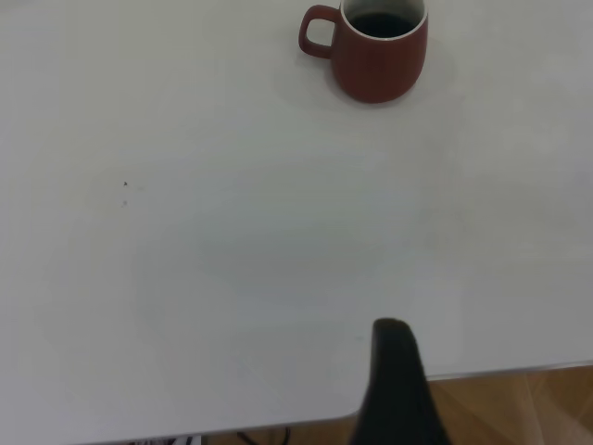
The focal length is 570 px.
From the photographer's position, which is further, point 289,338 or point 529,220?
point 529,220

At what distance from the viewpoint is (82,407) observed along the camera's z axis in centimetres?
46.8

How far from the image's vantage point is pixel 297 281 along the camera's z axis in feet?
1.669

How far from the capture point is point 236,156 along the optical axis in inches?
22.47

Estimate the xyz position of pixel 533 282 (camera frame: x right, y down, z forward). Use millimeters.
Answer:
(201, 46, 499)

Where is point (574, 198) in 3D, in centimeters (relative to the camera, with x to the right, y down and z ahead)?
(25.3, -2.8, 53.4)

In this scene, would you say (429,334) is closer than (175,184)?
Yes

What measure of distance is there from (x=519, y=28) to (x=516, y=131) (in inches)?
5.50

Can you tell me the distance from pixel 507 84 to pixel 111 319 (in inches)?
17.90

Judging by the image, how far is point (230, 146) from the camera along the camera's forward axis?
576mm

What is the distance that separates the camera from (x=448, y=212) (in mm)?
533

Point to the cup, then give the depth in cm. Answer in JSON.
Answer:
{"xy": [375, 52], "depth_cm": 52.7}

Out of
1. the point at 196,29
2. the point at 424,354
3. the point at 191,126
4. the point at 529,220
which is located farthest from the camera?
the point at 196,29

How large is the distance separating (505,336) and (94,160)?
42.2 centimetres

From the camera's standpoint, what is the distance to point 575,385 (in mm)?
1358

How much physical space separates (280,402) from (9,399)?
224 mm

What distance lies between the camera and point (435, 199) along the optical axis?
0.540 meters

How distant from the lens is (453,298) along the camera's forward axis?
0.496m
